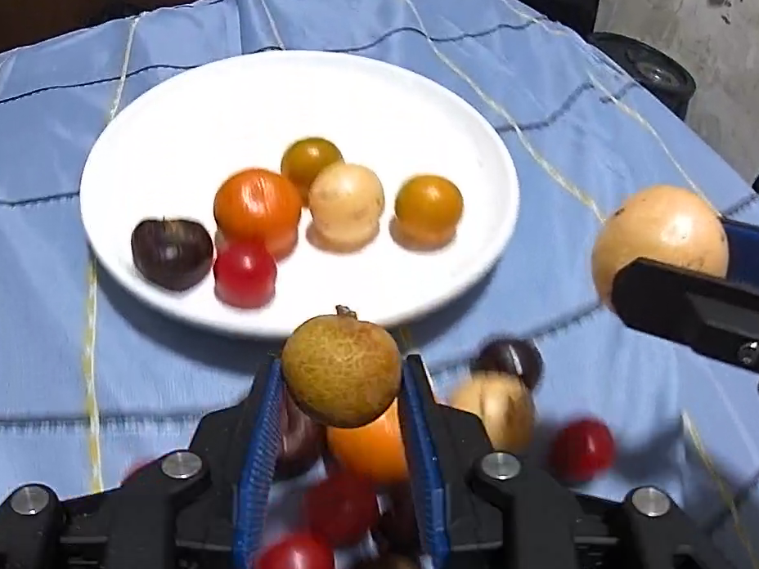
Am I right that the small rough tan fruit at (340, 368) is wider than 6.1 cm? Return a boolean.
false
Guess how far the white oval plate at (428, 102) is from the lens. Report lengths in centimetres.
It's 34.8 cm away.
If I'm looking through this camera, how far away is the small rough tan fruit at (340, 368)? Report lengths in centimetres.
Approximately 10.7 cm.
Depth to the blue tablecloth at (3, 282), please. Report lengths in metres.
The blue tablecloth at (3, 282) sits about 0.250 m away.
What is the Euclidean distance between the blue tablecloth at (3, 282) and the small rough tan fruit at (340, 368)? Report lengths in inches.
Estimated: 9.6 in.
